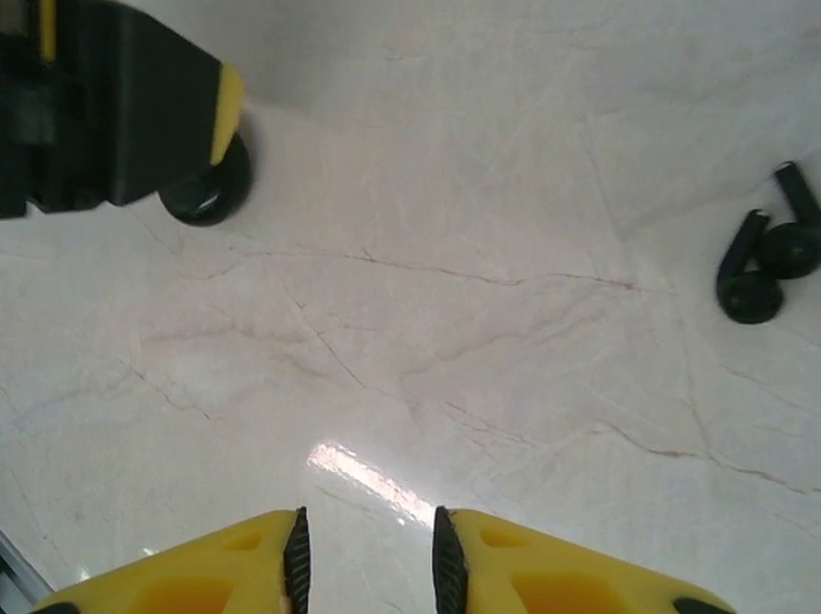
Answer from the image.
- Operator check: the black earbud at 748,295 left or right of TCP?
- right
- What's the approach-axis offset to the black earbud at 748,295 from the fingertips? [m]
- 0.084 m
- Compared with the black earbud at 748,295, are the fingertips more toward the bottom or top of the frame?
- bottom
